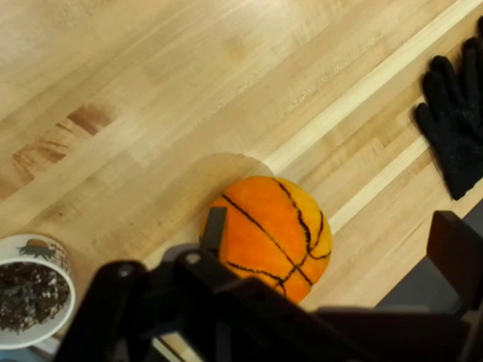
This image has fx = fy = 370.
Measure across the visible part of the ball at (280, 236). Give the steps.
Real size: about 13.0 cm
Endpoints: (213, 203), (328, 260)
Apparent size = sqrt((328 - 213)^2 + (260 - 203)^2) = 128 px
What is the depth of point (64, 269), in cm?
30.3
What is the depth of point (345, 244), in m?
0.509
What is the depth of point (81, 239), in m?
0.354
